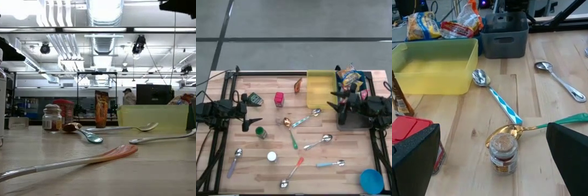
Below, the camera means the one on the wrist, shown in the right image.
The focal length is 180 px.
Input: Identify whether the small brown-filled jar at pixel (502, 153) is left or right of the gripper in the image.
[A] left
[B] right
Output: B
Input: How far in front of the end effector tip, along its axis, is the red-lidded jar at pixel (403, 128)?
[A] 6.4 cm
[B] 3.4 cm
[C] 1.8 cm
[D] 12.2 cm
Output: D
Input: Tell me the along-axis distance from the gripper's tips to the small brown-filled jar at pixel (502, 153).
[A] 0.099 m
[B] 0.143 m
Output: A
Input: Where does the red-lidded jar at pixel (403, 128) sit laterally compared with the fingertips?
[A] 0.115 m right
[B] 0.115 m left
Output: B
